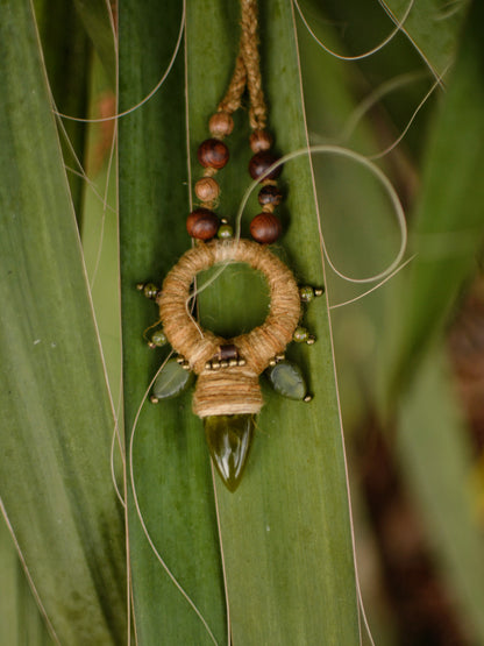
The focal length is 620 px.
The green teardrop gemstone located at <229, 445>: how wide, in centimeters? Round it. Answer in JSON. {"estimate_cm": 1}
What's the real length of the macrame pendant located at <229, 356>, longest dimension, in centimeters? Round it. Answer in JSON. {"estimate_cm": 6}
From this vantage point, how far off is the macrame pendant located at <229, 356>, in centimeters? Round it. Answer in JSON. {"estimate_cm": 16}
